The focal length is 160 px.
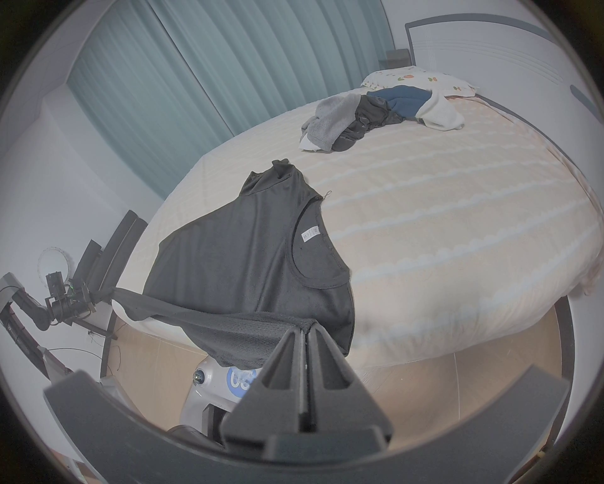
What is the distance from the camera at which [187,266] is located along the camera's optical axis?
0.36m

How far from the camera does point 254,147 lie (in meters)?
0.72

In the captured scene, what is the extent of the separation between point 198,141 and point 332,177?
190.9 centimetres

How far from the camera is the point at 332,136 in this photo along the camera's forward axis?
0.37 m

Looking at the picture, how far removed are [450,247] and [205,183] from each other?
35.29 inches

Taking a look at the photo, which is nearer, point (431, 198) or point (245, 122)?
point (431, 198)

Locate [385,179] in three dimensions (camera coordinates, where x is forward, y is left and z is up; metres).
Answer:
(0.281, -0.161, 0.121)

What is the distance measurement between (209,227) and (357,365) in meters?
0.46

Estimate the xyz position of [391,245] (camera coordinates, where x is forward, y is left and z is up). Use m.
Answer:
(0.209, -0.125, -0.004)

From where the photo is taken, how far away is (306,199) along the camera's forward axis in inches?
12.40

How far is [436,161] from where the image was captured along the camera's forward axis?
255 mm

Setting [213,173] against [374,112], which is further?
[213,173]

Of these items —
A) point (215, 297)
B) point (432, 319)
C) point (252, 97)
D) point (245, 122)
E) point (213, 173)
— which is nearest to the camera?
point (432, 319)

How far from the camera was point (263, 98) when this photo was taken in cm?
116.9

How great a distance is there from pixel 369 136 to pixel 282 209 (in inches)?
13.17

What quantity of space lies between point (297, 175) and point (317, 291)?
265 mm

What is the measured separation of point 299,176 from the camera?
0.36 metres

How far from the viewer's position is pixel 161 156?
1507mm

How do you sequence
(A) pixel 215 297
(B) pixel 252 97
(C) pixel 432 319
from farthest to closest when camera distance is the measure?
(B) pixel 252 97, (A) pixel 215 297, (C) pixel 432 319

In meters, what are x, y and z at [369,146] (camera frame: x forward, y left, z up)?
(0.364, -0.175, 0.245)

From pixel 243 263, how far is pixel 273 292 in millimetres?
97

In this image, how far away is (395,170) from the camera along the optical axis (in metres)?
0.28

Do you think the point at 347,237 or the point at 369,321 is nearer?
the point at 369,321
